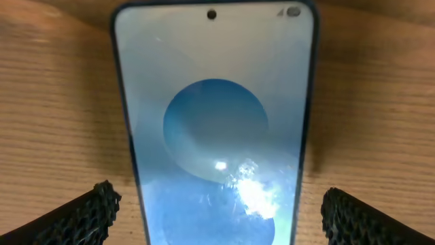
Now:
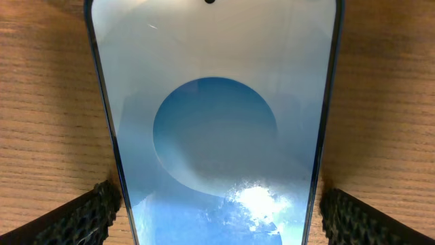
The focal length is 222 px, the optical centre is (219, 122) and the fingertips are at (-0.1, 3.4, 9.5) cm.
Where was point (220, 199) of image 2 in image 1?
[220, 185]
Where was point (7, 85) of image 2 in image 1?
[38, 87]
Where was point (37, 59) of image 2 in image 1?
[65, 65]
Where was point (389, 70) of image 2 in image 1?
[361, 74]
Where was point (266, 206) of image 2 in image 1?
[260, 191]
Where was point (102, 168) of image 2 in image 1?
[117, 159]
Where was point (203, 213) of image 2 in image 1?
[205, 198]
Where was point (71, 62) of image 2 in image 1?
[95, 66]
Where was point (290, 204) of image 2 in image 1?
[280, 189]
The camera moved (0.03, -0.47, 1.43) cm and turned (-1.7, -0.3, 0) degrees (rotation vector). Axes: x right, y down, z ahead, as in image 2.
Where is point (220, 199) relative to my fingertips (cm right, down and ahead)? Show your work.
In image 1: (220, 185)
Lens distortion: small
Without the rotation = (220, 185) rotated by (1.7, 0.3, 0) degrees = (221, 178)
Parallax in y = 178 - 199 = -21 px
Pixels from centre = 178 - 122 = 56 px
Depth = (focal length × move down - pixels from centre × move ahead) / parallax = (222 × (-0.47) - 56 × 1.43) / (-21) = (-104.34 - 80.08) / (-21) = -184.42 / (-21) = 8.8 cm
Right of the camera = (x - centre x) × depth / focal length = (220 - 219) × 8.8 / 222 = 0.0 cm
Down from the camera = (y - centre y) × depth / focal length = (199 - 122) × 8.8 / 222 = 3.1 cm
From the fingertips = (right, down, depth) - fingertips = (0.0, 3.1, 8.8) - (-0.1, 3.4, 9.5) = (0.1, -0.3, -0.7) cm
Between the fingers? yes
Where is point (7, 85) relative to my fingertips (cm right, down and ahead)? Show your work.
In image 1: (38, 87)
Lens distortion: small
Without the rotation = (38, 87) rotated by (1.7, 0.3, 0) degrees = (39, 80)
Parallax in x = 39 - 7 = 32 px
Pixels from centre = 39 - 219 = -180 px
Depth = (focal length × move right - pixels from centre × move ahead) / parallax = (222 × 0.03 - (-180) × 1.43) / 32 = (6.66 - (-257.4)) / 32 = 264.06 / 32 = 8.3 cm
Right of the camera = (x - centre x) × depth / focal length = (7 - 219) × 8.3 / 222 = -7.9 cm
Down from the camera = (y - centre y) × depth / focal length = (85 - 122) × 8.3 / 222 = -1.4 cm
From the fingertips = (right, down, depth) - fingertips = (-7.9, -1.4, 8.3) - (-0.1, 3.4, 9.5) = (-7.8, -4.8, -1.2) cm
Between the fingers? no
